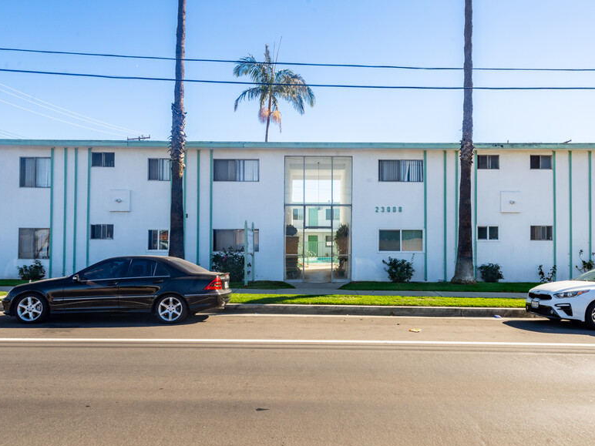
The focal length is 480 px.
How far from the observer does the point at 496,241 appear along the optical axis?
1904cm

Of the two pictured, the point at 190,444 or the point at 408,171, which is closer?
the point at 190,444

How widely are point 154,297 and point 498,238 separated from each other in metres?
14.3

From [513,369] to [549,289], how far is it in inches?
177

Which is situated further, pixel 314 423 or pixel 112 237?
pixel 112 237

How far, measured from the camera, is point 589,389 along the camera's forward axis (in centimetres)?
530

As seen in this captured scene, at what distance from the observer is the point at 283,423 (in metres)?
4.32

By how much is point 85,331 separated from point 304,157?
39.9 ft

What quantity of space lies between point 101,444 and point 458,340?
6.13m

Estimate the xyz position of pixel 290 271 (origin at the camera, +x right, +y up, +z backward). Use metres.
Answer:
(-0.28, -1.95, -19.37)

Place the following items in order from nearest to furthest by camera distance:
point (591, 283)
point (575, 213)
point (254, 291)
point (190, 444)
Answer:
point (190, 444) < point (591, 283) < point (254, 291) < point (575, 213)

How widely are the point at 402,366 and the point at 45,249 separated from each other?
17421mm

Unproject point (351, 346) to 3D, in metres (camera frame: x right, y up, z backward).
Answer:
(0.88, -1.99, -7.71)

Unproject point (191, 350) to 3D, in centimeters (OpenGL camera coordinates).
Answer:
(-160, -193, -737)

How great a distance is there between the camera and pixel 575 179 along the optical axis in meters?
19.1

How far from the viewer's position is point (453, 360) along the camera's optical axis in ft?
21.9

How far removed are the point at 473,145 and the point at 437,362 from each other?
13239 millimetres

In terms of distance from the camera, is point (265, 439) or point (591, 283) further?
point (591, 283)

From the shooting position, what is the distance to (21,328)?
941 centimetres

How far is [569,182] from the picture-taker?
62.5ft

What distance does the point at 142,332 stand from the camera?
29.5 ft

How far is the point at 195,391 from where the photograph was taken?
5269 millimetres

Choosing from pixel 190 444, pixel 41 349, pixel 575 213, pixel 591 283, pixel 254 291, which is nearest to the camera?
pixel 190 444
